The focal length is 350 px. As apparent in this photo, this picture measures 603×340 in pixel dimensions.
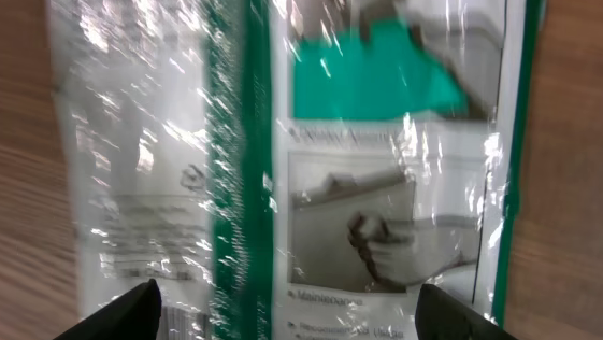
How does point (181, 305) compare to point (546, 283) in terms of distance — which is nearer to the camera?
point (546, 283)

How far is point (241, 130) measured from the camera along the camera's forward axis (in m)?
0.110

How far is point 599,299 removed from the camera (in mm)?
102

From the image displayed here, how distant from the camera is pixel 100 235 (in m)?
0.134

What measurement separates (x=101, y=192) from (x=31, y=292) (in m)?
0.066

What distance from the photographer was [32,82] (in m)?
0.129

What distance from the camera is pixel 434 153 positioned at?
3.96 inches

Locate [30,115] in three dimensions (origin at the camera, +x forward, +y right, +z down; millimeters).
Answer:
(132, -107, -21)

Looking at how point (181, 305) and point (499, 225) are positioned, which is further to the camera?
point (181, 305)

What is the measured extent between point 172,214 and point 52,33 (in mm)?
80

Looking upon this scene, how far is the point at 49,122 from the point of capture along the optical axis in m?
0.130

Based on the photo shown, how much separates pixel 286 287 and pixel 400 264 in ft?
0.124

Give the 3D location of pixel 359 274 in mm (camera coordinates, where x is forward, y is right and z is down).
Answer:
(111, 18, 33)

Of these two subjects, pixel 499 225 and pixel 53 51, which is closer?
pixel 499 225

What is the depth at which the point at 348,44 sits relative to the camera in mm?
99

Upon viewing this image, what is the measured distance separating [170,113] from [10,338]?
14.2 cm

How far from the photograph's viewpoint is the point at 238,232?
0.117 metres

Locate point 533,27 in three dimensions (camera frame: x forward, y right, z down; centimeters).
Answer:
(9.2, 6.0, -3.7)

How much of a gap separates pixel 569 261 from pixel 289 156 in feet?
0.282

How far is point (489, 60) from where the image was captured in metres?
0.094
